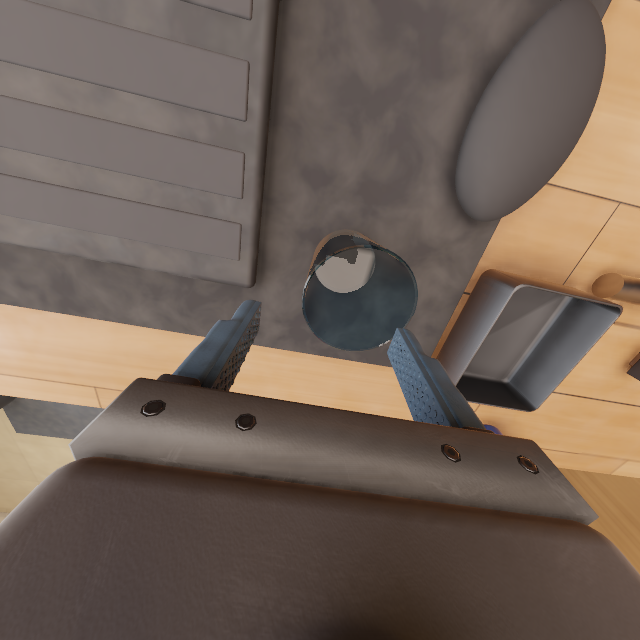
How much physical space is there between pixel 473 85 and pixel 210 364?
0.916 ft

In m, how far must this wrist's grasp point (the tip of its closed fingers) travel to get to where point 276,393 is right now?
0.241

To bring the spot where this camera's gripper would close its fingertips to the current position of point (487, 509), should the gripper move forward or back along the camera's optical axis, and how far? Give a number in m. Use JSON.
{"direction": "back", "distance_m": 0.101}

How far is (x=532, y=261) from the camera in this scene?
0.270 meters

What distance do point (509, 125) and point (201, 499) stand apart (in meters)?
0.273

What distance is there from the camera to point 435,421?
9.5 centimetres

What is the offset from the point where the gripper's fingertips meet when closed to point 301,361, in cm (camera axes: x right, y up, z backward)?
(-3.0, -5.2, -18.0)

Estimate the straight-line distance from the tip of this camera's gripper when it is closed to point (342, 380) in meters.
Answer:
0.214

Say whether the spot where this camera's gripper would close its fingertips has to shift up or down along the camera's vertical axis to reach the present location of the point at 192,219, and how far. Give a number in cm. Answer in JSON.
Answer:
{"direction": "up", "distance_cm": 9.6}

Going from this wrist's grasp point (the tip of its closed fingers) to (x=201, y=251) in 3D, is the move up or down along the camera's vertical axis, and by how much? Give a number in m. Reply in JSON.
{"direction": "up", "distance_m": 0.071}

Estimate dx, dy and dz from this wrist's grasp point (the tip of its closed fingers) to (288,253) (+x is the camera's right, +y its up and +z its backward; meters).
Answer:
(-0.037, 0.075, -0.100)

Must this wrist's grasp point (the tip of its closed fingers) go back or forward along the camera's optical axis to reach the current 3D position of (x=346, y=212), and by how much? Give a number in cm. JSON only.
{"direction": "forward", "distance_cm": 8.2}

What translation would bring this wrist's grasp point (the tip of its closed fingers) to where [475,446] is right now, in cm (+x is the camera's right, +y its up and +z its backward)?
(3.6, -2.8, 8.9)

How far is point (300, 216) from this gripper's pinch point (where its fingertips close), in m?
0.137

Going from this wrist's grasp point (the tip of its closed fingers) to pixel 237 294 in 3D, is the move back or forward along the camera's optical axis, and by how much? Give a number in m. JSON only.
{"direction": "forward", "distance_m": 0.121}

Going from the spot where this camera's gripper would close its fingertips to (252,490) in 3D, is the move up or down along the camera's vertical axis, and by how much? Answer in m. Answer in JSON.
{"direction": "down", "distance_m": 0.025}

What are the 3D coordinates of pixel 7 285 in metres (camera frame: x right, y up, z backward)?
(-0.345, 0.038, -0.268)

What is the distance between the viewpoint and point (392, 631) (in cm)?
3.2

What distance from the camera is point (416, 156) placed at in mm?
214

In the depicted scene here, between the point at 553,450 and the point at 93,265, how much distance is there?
0.728 metres
